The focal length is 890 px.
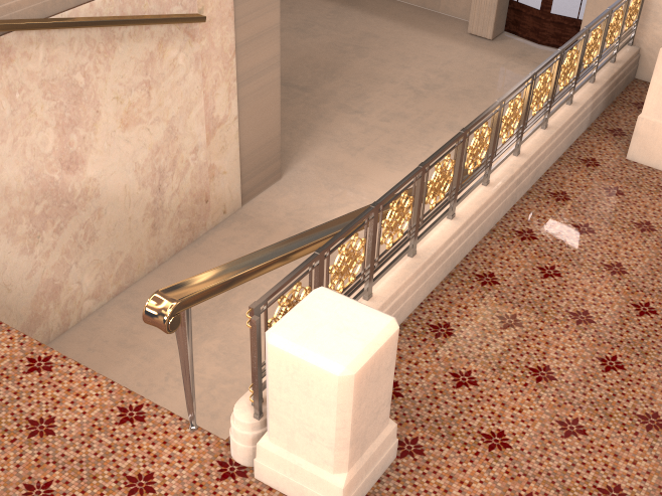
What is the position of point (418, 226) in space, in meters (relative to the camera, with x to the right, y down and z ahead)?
(0.44, -0.11, 4.54)

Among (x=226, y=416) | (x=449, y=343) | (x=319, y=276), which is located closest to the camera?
(x=319, y=276)

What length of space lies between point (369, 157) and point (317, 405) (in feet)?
29.3

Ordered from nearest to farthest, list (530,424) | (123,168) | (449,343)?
(530,424) < (449,343) < (123,168)

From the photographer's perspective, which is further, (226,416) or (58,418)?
(226,416)

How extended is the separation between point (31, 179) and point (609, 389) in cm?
553

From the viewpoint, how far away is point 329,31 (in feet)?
50.2

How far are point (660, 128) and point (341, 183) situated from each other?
233 inches

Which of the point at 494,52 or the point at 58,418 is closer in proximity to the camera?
the point at 58,418

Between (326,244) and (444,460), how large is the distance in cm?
108

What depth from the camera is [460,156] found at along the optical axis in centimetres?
470

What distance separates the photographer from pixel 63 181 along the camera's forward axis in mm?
8245

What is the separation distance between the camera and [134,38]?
8.41 metres

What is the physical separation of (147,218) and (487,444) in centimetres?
621

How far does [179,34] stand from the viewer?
891 centimetres

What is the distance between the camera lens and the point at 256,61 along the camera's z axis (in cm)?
1013

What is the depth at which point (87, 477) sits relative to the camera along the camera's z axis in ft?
12.1

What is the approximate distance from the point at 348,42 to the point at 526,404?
11.6 metres

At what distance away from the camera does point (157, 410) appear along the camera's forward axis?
158 inches

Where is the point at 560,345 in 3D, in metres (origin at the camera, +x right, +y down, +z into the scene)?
(1.18, 0.50, 4.48)

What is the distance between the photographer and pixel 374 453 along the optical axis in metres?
3.58

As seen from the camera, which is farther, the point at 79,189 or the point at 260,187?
the point at 260,187

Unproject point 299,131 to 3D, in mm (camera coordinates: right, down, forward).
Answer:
(-422, -1581, 12471)
